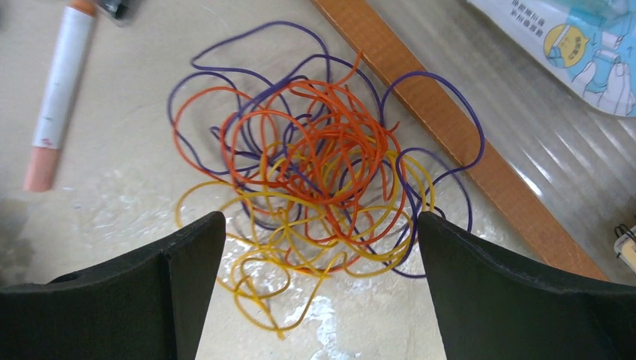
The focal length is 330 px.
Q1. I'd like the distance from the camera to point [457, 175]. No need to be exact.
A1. 202 millimetres

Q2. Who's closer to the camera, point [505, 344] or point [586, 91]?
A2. Point [505, 344]

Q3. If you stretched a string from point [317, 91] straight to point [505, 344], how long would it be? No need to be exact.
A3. 148 millimetres

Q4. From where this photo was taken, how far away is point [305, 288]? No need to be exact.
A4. 215 millimetres

